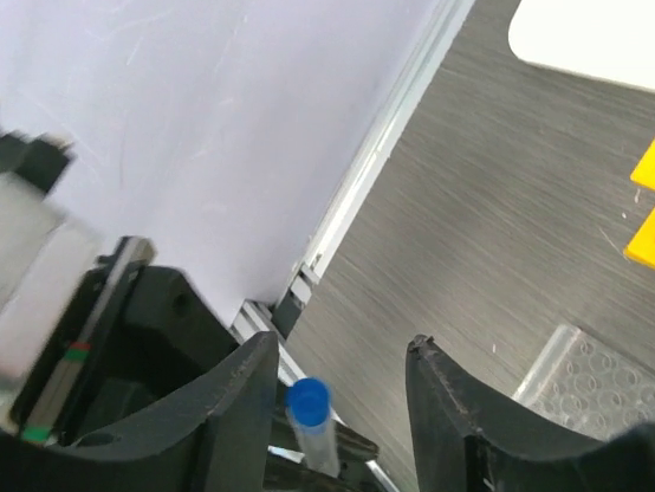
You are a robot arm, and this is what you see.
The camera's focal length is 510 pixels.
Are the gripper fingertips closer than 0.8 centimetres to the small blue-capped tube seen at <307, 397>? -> No
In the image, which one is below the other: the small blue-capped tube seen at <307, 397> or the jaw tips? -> The small blue-capped tube seen at <307, 397>
